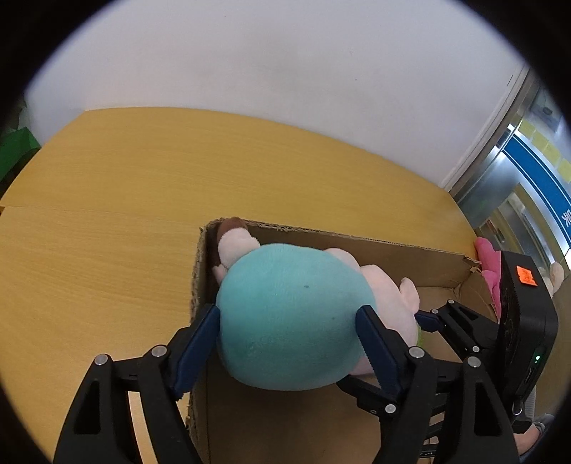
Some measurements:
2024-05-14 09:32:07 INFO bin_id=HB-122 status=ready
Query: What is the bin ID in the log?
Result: The bin ID is HB-122.
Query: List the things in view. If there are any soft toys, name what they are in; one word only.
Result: Box
Query: From the camera's point of view, is the yellow wooden counter at (107, 232) or the surface at (331, 432) farther away?
Result: the yellow wooden counter at (107, 232)
Query: Is the open brown cardboard box at (364, 250) at less than 50 centimetres from the camera? Yes or no?
Result: yes
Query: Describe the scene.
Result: A black gripper reaches over an open brown cardboard box holding soft toys, including a rounded teal and pink one. The box sits on a yellowish wooden surface. Behind it is a plain pale area, with part of a blue and white object at the right edge.
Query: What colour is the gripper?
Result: The gripper is black.
